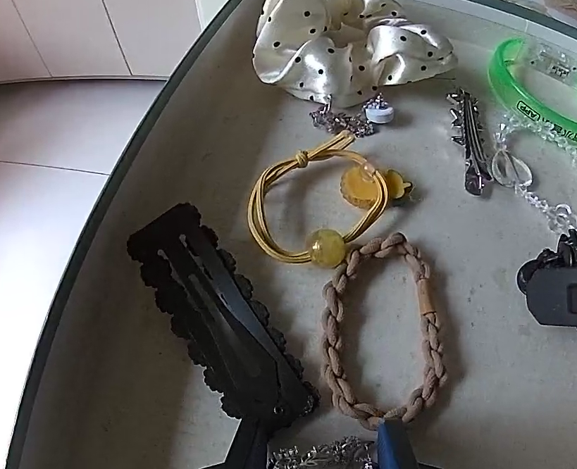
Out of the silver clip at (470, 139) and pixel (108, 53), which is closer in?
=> the silver clip at (470, 139)
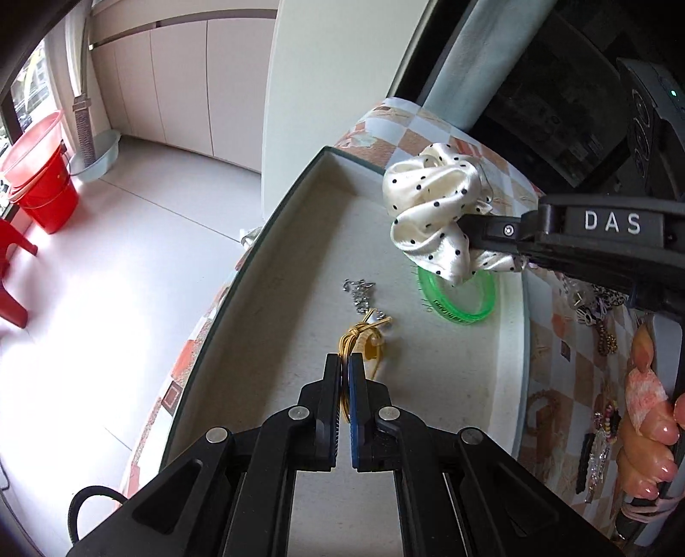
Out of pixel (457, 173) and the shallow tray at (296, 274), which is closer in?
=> pixel (457, 173)
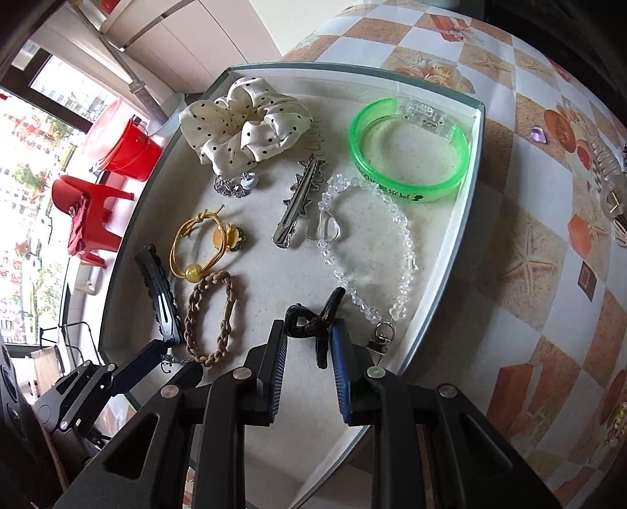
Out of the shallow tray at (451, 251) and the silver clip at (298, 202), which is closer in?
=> the shallow tray
